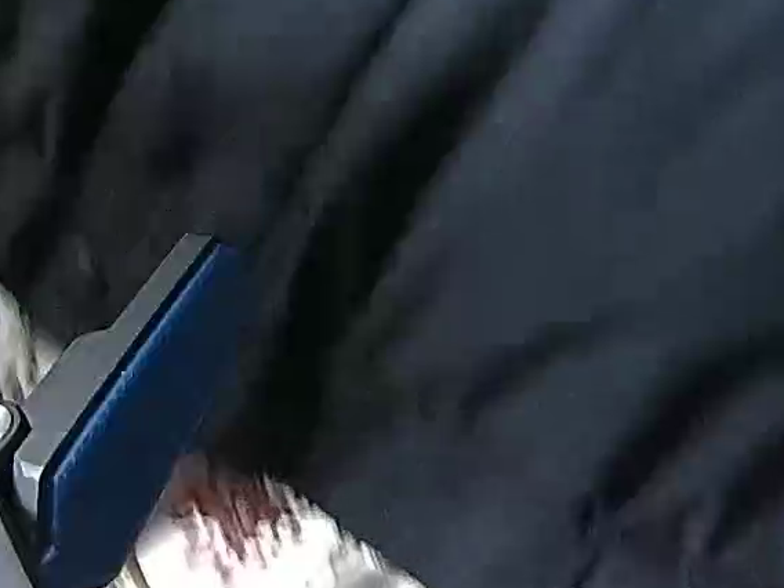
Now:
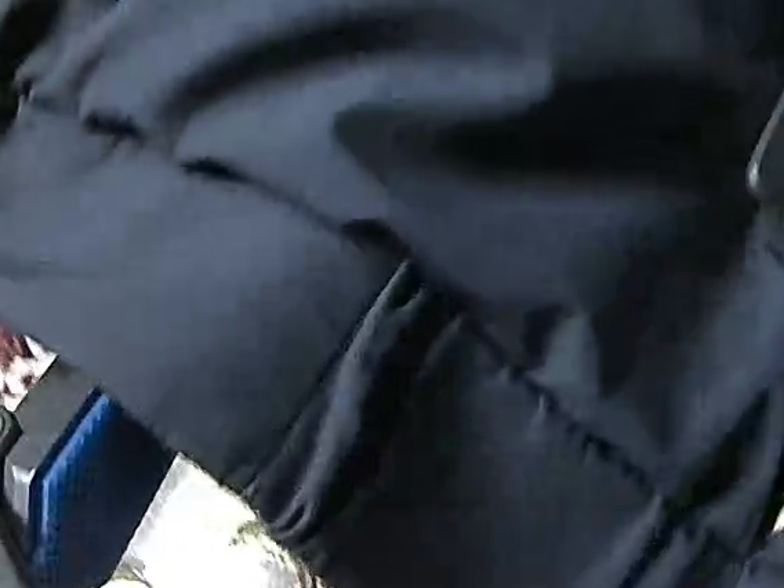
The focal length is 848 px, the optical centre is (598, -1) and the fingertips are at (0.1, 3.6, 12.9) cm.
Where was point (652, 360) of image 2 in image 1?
[775, 509]
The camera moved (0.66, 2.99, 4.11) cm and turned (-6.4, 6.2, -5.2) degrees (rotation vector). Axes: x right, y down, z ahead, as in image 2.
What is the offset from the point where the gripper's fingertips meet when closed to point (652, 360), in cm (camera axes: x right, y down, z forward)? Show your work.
In image 1: (775, 509)
Lens distortion: too large to triangulate
Estimated depth ≈ 10.8 cm
Right of the camera ≈ 0.7 cm
Down from the camera ≈ 4.9 cm
From the fingertips = (right, down, depth) − fingertips = (0.7, 4.9, 10.8) − (0.1, 3.6, 12.9) = (0.6, 1.3, -2.1) cm
If I closed now, would that point be between the fingertips? yes
